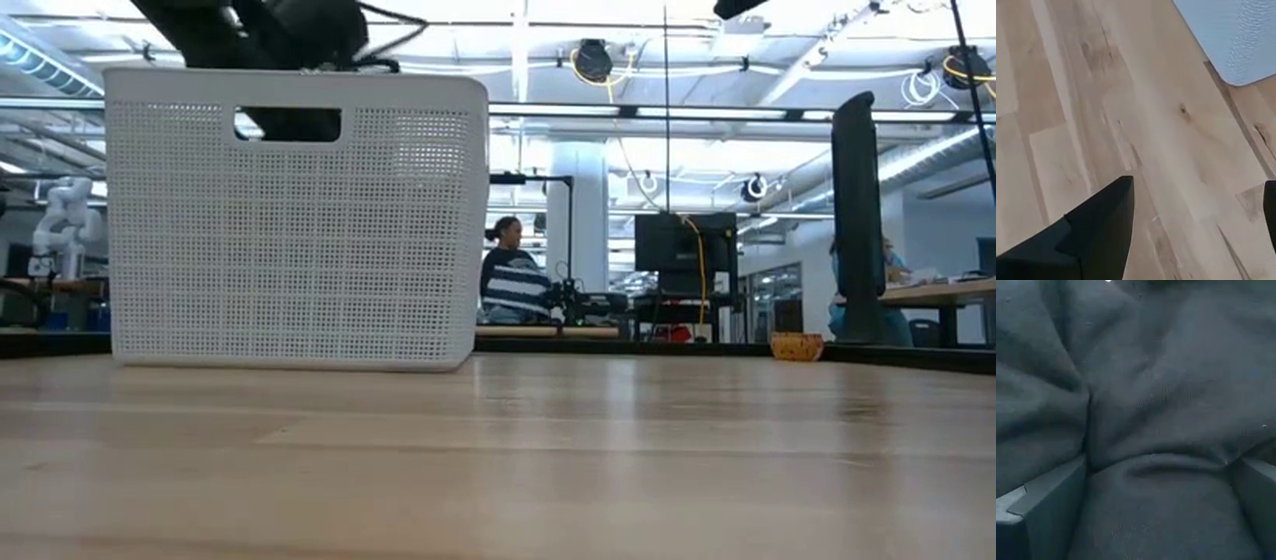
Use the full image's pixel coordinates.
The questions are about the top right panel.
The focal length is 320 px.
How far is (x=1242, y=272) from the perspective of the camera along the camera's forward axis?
0.950 feet

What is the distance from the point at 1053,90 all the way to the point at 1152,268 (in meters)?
0.23

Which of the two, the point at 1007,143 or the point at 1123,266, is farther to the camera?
the point at 1007,143

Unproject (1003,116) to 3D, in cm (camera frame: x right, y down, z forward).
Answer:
(-15.1, -2.7, 39.0)

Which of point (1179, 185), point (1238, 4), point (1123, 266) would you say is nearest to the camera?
point (1123, 266)

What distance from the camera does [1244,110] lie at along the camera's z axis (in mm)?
361

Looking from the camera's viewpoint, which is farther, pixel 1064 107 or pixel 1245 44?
pixel 1064 107

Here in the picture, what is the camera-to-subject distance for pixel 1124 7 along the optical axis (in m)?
0.45

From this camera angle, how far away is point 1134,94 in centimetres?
38.5

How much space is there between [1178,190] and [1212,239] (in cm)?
5.9

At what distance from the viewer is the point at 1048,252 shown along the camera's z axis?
0.06m

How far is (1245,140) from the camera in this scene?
345 mm

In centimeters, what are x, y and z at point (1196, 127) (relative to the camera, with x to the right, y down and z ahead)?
(6.9, -1.4, 35.8)

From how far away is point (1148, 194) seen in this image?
331 millimetres

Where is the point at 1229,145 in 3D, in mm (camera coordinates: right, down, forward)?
(103, 6, 345)

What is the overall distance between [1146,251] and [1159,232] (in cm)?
2.1

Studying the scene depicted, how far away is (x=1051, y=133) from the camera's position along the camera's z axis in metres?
0.37

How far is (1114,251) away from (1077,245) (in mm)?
21

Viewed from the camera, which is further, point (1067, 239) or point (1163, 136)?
point (1163, 136)

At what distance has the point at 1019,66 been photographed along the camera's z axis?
0.42 m

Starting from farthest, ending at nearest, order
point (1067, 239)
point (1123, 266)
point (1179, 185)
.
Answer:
point (1179, 185) > point (1123, 266) > point (1067, 239)

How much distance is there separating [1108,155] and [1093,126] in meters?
0.04

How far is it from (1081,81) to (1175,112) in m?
0.12
